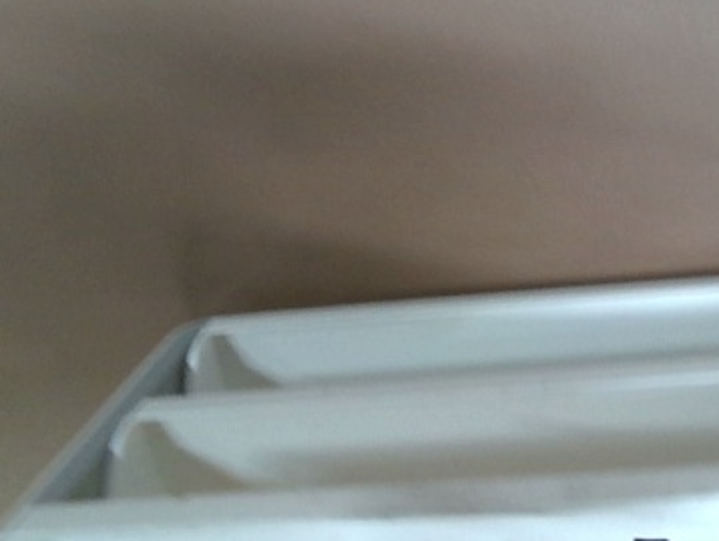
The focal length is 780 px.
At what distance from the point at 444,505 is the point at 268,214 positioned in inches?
6.78

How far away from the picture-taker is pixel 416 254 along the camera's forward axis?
0.32 metres

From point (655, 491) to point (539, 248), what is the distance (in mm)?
152

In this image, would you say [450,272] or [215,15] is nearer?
[215,15]

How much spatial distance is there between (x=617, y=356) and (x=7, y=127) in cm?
26.2

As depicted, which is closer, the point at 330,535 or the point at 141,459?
the point at 330,535

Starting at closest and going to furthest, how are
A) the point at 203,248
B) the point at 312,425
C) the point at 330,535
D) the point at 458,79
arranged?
the point at 330,535, the point at 312,425, the point at 458,79, the point at 203,248

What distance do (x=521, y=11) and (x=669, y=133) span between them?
0.241 ft

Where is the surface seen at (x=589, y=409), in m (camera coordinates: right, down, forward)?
(0.073, 0.044, 0.241)

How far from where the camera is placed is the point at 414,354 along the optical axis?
31.7 cm

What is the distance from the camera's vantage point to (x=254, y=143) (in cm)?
31.7

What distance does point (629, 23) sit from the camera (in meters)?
0.27

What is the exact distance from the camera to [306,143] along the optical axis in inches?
12.34

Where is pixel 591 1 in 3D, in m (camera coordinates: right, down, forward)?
(0.084, -0.098, 0.273)

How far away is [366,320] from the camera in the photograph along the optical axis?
320 mm

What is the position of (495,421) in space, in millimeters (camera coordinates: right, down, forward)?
(44, 49, 248)

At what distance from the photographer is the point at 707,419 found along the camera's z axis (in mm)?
231

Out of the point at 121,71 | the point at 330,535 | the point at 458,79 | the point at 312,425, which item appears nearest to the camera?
the point at 330,535

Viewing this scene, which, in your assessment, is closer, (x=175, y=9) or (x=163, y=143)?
(x=175, y=9)

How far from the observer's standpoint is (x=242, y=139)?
31.7 centimetres

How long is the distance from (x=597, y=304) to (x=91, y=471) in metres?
0.19

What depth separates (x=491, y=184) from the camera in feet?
1.01

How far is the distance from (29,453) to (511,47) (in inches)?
11.78
